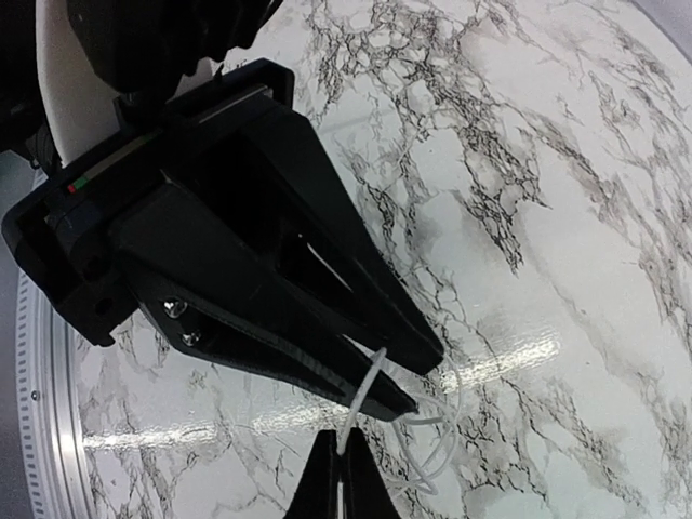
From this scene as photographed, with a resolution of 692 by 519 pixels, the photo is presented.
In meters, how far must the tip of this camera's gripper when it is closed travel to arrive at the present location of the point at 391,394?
0.025

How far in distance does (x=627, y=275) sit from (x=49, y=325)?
52.2 centimetres

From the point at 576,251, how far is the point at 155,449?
0.344m

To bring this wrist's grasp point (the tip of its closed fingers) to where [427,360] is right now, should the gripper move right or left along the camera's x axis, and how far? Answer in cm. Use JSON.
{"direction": "right", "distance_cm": 2.4}

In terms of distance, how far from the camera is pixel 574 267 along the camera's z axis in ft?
0.714

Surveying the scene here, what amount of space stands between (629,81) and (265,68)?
347 mm

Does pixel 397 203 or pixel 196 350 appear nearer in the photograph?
pixel 196 350

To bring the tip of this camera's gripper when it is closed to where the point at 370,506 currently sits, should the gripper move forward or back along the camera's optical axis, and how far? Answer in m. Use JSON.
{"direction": "back", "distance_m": 0.034}

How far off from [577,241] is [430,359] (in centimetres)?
19.3

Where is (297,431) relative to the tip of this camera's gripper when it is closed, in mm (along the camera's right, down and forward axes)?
(-27, 62, 132)

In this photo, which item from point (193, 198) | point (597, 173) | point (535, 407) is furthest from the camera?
point (597, 173)

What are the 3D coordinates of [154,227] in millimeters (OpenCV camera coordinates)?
(-39, -6, 72)

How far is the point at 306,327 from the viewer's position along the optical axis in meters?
0.080

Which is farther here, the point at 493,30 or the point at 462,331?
the point at 493,30

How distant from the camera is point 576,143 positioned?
0.803ft

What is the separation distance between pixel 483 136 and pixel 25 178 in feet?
1.993

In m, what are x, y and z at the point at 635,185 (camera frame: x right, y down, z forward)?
(0.232, -0.056, 0.222)

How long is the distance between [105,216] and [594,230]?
27.8cm

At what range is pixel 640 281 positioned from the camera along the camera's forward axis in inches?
7.92

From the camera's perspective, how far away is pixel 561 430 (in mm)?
187

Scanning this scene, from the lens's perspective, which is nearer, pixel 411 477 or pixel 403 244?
pixel 411 477

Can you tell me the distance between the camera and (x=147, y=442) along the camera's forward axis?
24.4 centimetres

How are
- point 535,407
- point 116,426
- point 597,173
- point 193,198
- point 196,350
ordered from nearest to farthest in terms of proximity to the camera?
point 193,198 < point 196,350 < point 535,407 < point 597,173 < point 116,426

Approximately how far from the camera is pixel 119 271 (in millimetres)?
80

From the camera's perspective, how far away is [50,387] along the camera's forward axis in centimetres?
28.5

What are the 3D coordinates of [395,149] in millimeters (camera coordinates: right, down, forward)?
(45, -82, 278)

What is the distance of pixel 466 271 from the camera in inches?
9.27
